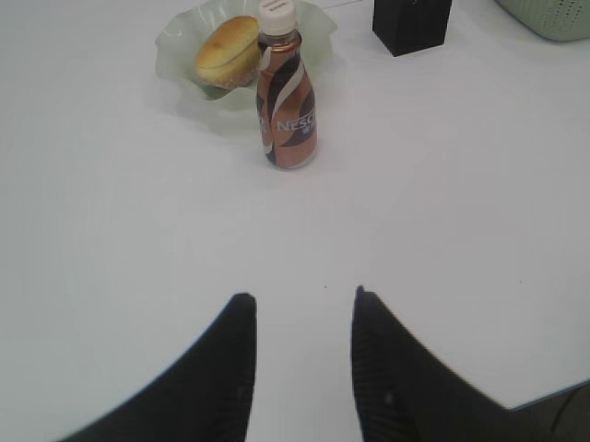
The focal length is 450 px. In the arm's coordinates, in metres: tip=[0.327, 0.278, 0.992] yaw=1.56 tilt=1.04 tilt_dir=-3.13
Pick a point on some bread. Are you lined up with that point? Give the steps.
Bread: pixel (226, 63)
Spot straight below the gripper: below the image
Gap right in the image ≈ -0.093 m
Gap up in the image ≈ 0.397 m
Image right, in the arm's axes = (cos(yaw), sin(yaw)) = (cos(1.56), sin(1.56)) = (0.011, 1.000)
Image up, in the arm's axes = (-sin(yaw), cos(yaw)) = (-1.000, 0.011)
Move = gap right · image right + gap up · image up = -0.093 · (0.011, 1.000) + 0.397 · (-1.000, 0.011) = (-0.398, -0.089) m
Goal = tip + move = (0.327, 0.278) + (-0.398, -0.089) = (-0.071, 0.189) m
Distance to move = √((-0.398)² + (-0.089)²) = 0.408 m
Lined up (within 0.02 m)? 0.408 ≥ 0.02, so no
